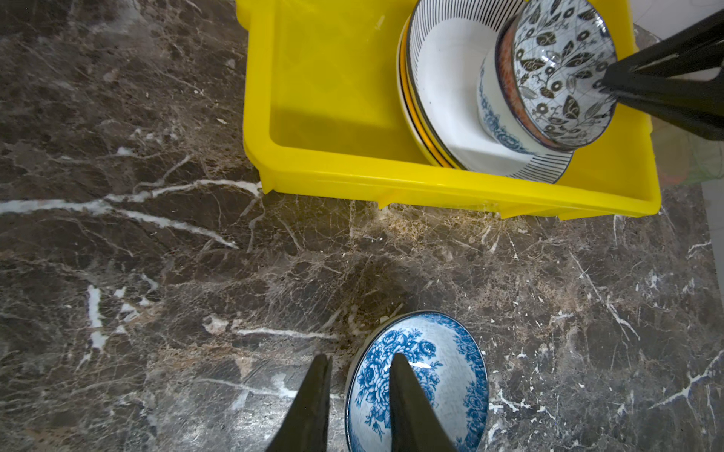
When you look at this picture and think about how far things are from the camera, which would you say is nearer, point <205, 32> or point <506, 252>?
Point <205, 32>
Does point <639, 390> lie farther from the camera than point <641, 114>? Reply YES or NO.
YES
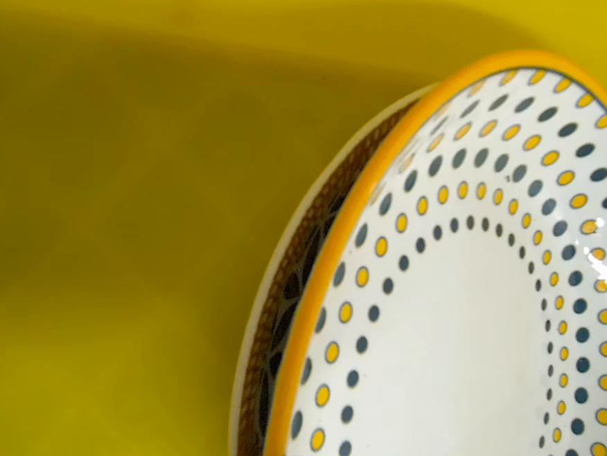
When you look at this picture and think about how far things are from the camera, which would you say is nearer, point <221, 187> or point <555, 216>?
Point <221, 187>
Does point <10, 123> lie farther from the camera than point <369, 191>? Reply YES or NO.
YES
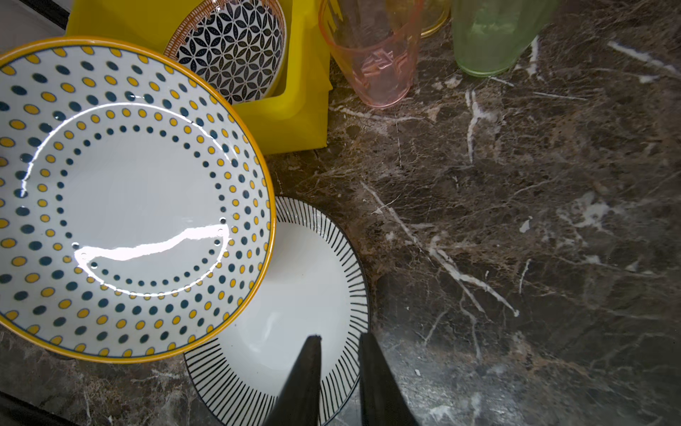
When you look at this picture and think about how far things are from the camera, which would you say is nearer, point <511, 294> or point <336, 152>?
Point <511, 294>
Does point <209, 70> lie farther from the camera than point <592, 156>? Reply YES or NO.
YES
